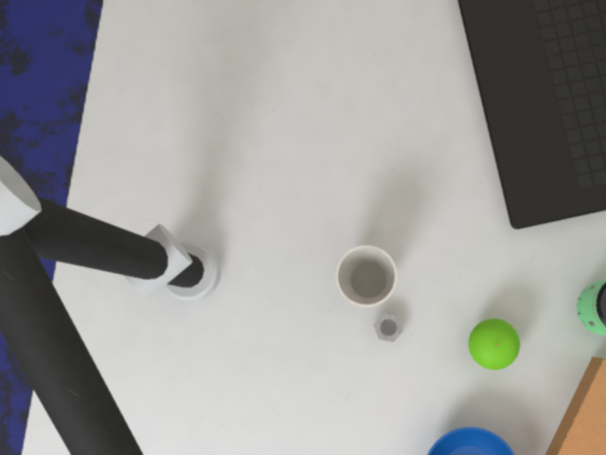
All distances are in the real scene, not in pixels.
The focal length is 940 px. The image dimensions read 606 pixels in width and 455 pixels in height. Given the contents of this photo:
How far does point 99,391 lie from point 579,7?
810 mm

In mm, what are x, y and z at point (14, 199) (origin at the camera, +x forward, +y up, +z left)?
(557, 16, 168)

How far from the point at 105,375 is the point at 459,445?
1.452 ft

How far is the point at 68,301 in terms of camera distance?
3.927ft

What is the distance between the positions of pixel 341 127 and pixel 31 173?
985 millimetres

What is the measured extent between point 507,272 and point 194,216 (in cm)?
39.4

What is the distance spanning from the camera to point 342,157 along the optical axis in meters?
1.182

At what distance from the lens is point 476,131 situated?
3.832ft

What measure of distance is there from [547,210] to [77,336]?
68.9cm

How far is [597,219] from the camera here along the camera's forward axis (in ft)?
3.742

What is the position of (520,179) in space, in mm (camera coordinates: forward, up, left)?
(1144, 58, -265)

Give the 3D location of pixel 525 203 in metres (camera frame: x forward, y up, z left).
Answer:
(1.140, 0.029, -0.270)

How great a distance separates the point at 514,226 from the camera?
1.138 m

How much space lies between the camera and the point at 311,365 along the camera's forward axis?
115.7 centimetres

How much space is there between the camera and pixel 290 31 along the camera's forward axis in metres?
1.207

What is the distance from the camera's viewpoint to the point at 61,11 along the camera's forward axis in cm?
199.7

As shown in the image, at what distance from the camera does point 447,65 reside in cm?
118.1
